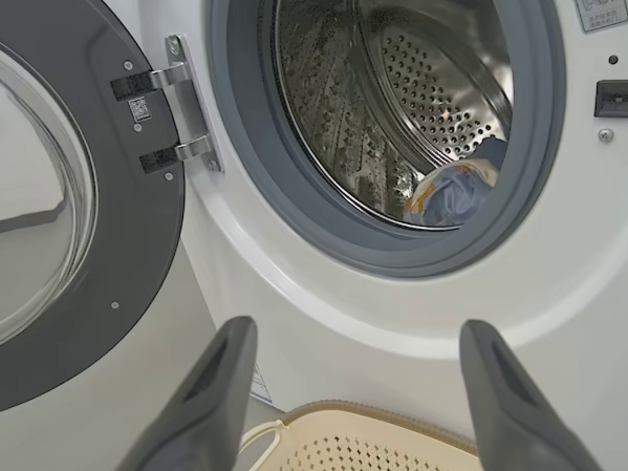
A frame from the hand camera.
Say the depth of the surface at column 342, row 360.
21.5 inches.
Say the depth of the surface at column 236, row 122.
19.6 inches.
Say the depth of the surface at column 193, row 31.
18.8 inches.
